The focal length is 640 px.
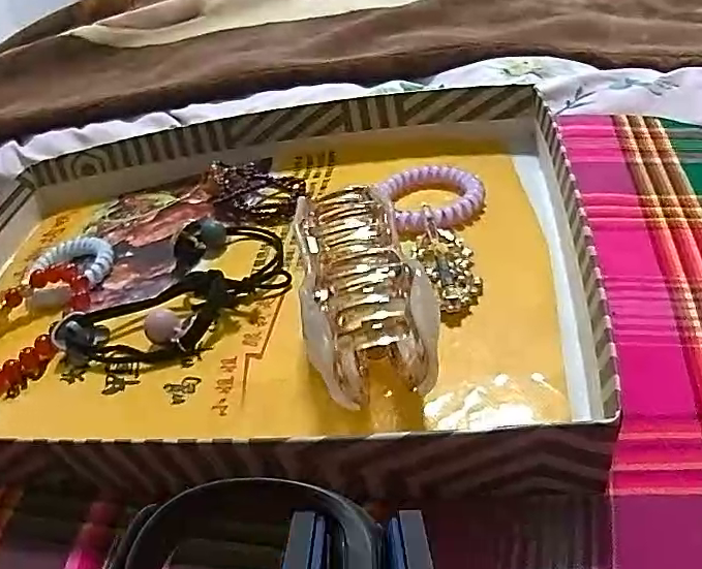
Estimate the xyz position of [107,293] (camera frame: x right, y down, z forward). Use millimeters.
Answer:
(-119, 2, 296)

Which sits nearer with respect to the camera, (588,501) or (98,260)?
(588,501)

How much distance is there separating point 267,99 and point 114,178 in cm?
24.6

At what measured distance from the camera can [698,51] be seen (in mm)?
588

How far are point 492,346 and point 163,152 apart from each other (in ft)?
0.82

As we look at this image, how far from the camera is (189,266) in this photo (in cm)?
29.7

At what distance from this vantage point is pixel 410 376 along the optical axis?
0.614 ft

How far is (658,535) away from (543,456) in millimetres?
44

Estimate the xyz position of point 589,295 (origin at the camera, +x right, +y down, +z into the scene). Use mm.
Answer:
(79, 2, 202)

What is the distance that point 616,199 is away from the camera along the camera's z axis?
0.945 ft

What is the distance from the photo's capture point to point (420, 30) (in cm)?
70.2

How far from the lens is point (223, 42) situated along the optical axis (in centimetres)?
78.0

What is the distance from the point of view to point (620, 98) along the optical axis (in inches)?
19.39

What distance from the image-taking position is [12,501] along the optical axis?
8.27 inches

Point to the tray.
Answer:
(252, 465)

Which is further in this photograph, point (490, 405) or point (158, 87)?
point (158, 87)

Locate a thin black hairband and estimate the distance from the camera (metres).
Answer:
(159, 537), 0.121 metres

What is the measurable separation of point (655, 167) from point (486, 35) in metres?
0.39

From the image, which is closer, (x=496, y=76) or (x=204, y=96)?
(x=496, y=76)
